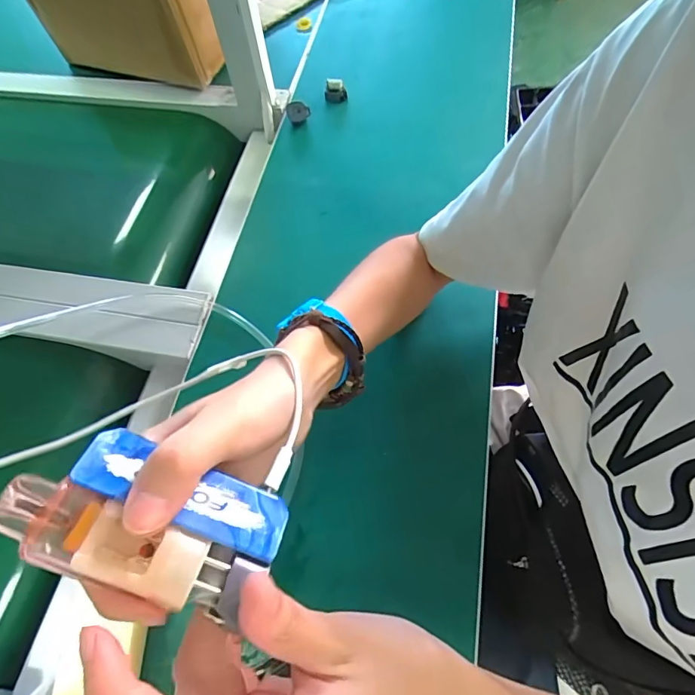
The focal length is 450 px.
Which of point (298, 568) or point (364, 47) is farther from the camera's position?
point (364, 47)

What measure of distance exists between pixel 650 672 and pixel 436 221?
37.2 centimetres

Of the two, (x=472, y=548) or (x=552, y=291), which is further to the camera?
(x=472, y=548)

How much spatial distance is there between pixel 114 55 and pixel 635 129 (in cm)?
69.9

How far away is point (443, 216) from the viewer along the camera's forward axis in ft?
1.206

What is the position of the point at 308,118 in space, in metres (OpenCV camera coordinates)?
(-0.051, -0.303, 0.595)

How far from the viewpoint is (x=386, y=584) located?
1.149 feet

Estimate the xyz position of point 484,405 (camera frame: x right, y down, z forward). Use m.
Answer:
(0.127, 0.054, 0.417)

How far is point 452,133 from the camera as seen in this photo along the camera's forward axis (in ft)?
4.149

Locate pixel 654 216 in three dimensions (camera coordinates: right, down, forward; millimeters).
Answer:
(156, -66, 228)

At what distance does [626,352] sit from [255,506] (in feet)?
0.732

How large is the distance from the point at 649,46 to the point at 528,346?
8.32 inches

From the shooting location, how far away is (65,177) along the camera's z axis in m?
0.667

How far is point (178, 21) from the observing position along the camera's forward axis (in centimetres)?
55.7

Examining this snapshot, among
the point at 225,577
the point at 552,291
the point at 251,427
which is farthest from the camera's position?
the point at 552,291

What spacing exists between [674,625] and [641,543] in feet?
0.132

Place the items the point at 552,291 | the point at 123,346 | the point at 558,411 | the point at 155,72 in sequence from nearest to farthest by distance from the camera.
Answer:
the point at 552,291
the point at 558,411
the point at 123,346
the point at 155,72

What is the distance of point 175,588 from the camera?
152 millimetres

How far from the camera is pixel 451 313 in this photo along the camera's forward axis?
0.444 meters

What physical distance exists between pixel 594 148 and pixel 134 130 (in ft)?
2.162

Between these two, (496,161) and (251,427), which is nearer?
(251,427)

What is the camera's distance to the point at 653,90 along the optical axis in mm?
203

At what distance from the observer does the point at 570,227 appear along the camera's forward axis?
0.272 metres
